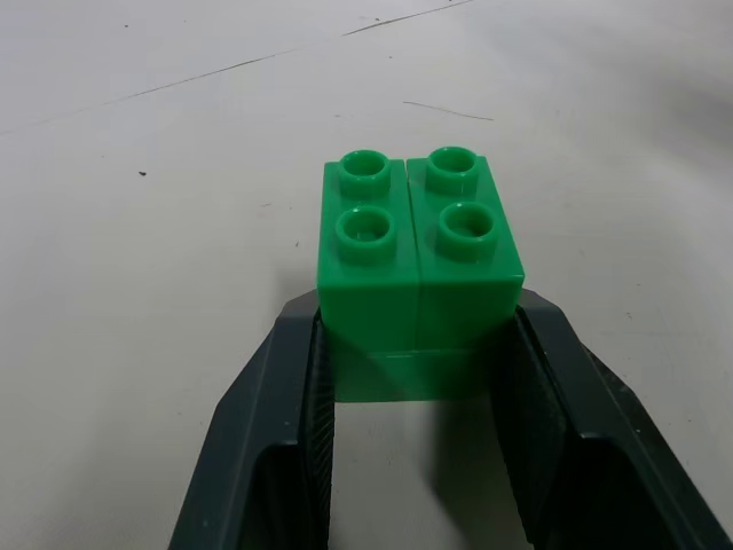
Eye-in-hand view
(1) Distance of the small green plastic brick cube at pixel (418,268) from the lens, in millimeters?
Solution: approx. 73 millimeters
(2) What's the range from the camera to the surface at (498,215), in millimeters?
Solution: approx. 80 millimeters
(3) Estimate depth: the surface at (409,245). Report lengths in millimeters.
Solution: approx. 77 millimeters
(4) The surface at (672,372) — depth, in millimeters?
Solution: approx. 100 millimeters
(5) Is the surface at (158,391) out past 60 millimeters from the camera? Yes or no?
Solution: yes
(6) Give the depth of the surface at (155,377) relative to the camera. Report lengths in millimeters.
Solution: approx. 102 millimeters
